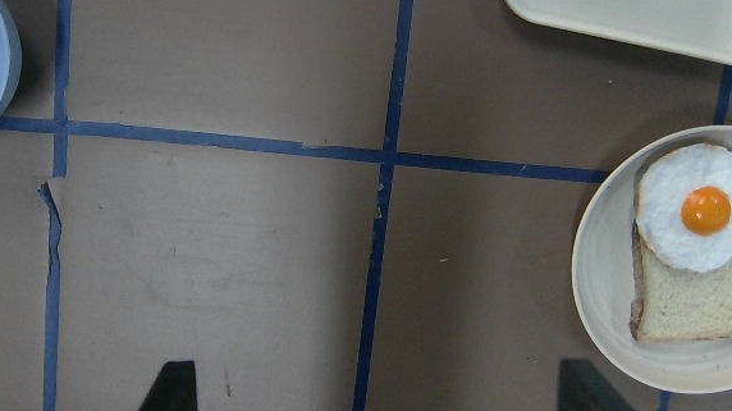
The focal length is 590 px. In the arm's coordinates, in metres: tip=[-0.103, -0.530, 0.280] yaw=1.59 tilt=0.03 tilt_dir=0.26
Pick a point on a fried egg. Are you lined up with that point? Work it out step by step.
Fried egg: at (685, 188)
Going straight down, the gripper lands at: (340, 190)
Offset right in the image ≈ 0.241 m
Offset up in the image ≈ 0.003 m
Image right, in the arm's axes = (cos(yaw), sin(yaw)) = (cos(1.59), sin(1.59)) = (-0.019, 1.000)
Image up, in the arm's axes = (-sin(yaw), cos(yaw)) = (-1.000, -0.019)
Move = offset right × image right + offset up × image up = 0.241 × (-0.019, 1.000) + 0.003 × (-1.000, -0.019) = (-0.008, 0.241) m
Goal = tip + move = (-0.103, -0.530) + (-0.008, 0.241) = (-0.111, -0.289) m
Length of the move = √((-0.008)² + 0.241²) = 0.241 m
Lined up (within 0.02 m)? 0.241 ≥ 0.02, so no
